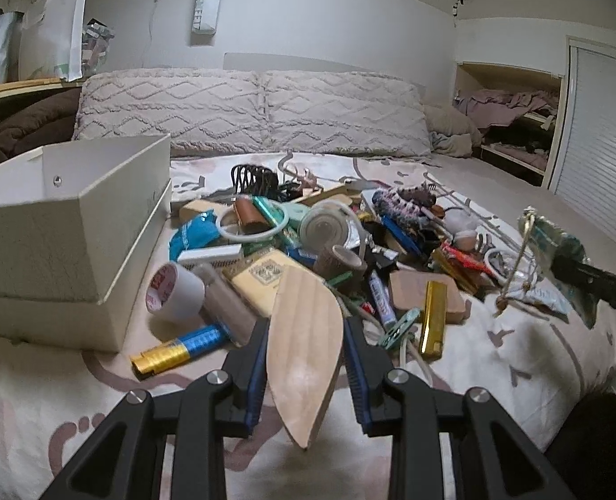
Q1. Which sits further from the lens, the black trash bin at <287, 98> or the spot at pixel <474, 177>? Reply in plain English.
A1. I can't answer that: there isn't a black trash bin in the photo.

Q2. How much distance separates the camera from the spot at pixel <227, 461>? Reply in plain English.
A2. The distance from the camera to the spot at pixel <227, 461> comes out to 109 millimetres.

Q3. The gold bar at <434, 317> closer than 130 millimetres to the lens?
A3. no

